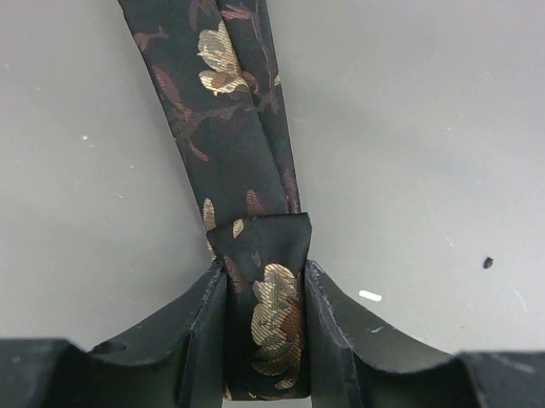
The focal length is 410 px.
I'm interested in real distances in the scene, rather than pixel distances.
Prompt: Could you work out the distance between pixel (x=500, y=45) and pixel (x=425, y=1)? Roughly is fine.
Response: ~32 millimetres

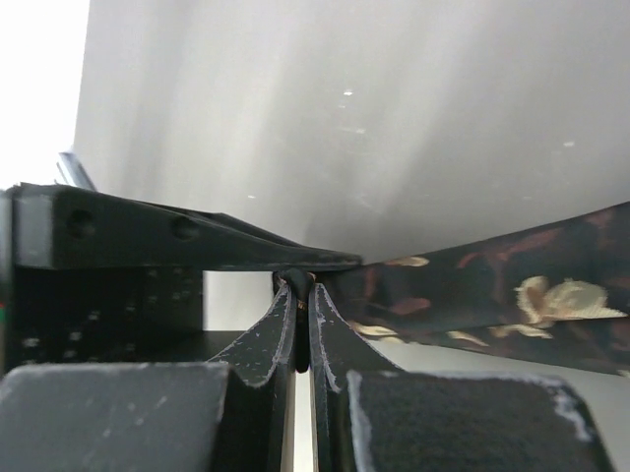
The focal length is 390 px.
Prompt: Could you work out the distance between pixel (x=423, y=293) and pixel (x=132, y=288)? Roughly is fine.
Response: ~111 millimetres

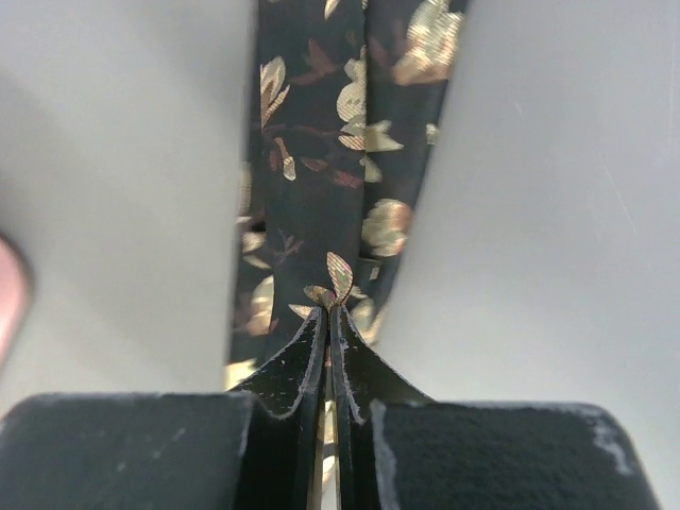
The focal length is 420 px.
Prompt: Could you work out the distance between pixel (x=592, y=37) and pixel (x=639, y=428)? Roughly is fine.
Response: ~140 millimetres

